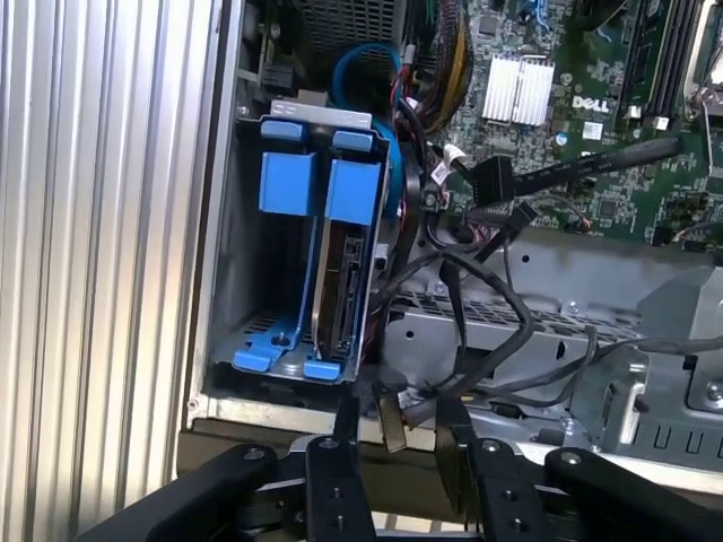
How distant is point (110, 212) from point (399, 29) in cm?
26.9

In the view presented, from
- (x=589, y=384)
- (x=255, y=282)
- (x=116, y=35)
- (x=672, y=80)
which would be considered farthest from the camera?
(x=116, y=35)

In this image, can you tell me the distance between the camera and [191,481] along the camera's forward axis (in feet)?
0.31

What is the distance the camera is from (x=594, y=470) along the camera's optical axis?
0.10m

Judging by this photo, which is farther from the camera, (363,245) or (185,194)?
(185,194)

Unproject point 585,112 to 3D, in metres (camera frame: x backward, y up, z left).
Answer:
(-0.315, 0.117, -0.159)

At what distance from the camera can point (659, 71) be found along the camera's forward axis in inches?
11.55

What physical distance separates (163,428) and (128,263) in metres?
0.19

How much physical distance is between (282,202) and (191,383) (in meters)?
0.09

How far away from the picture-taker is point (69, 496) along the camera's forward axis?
15.18 inches

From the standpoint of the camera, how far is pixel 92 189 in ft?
1.16

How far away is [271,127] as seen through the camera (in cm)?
18.8

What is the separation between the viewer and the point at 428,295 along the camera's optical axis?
1.105 feet

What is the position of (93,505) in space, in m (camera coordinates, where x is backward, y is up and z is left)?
(-0.230, -0.119, 0.140)

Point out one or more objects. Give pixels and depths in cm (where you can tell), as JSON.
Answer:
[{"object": "loose black wire connector", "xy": [491, 177]}, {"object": "disk", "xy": [338, 288], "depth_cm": 20.6}]

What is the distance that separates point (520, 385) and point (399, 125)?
6.34 inches

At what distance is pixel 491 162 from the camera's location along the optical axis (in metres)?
0.13

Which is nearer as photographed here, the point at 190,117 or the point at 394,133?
the point at 394,133
